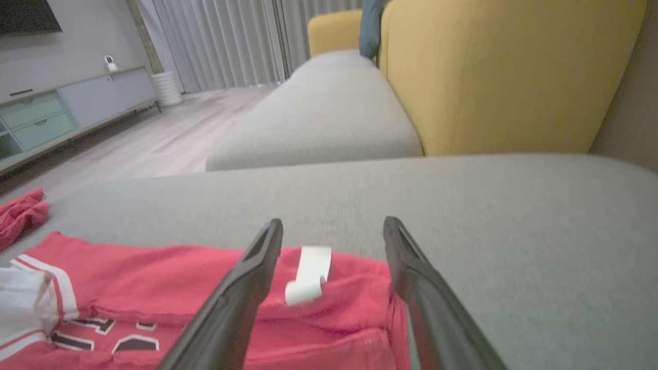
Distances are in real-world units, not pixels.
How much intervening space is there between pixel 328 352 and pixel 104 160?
228.7 centimetres

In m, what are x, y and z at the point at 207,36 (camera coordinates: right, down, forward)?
(-1.619, -2.252, 3.301)

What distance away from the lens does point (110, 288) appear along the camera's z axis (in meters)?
0.23

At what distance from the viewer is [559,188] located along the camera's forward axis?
0.30 metres

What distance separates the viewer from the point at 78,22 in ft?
7.18

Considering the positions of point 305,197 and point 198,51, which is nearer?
point 305,197

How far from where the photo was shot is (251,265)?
0.268 feet

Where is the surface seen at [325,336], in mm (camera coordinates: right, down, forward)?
(-3, 92, 178)

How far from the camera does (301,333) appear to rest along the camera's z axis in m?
0.18

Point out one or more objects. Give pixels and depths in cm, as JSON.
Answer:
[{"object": "yellow backrest", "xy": [494, 72], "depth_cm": 42.4}]

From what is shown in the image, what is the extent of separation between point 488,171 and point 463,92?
196mm

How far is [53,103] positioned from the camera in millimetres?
1728

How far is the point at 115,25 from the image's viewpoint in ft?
8.44

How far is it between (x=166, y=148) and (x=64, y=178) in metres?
0.64

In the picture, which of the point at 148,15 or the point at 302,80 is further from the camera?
the point at 148,15

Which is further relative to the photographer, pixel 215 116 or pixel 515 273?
pixel 215 116

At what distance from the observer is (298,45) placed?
329.1 cm

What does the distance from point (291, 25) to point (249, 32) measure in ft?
1.84
